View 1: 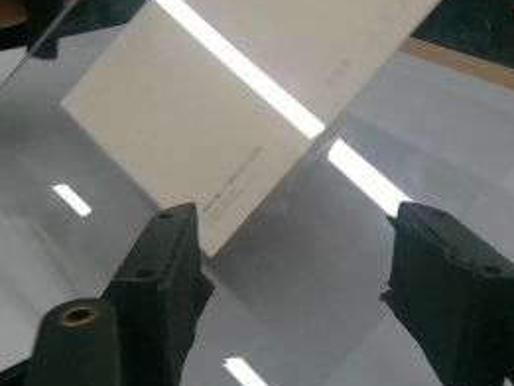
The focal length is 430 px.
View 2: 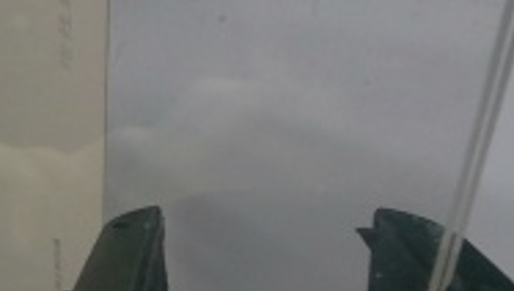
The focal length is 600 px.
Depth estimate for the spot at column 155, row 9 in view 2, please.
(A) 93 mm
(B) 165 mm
(A)
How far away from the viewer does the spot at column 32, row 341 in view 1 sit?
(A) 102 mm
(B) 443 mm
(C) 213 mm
(C)
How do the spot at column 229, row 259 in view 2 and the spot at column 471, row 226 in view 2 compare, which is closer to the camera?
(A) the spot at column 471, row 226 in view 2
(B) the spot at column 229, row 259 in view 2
(B)
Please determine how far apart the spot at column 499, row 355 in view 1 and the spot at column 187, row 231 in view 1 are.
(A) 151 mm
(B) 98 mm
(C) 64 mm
(C)
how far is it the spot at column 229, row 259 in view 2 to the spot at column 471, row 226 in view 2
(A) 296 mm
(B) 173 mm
(B)
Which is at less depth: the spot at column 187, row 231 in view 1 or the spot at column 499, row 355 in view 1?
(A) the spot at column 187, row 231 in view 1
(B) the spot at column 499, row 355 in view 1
(B)
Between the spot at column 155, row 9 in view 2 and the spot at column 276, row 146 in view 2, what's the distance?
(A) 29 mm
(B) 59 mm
(A)
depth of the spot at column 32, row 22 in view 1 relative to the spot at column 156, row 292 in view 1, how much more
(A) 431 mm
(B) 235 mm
(B)
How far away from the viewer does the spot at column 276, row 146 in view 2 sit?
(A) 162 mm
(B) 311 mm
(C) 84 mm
(C)
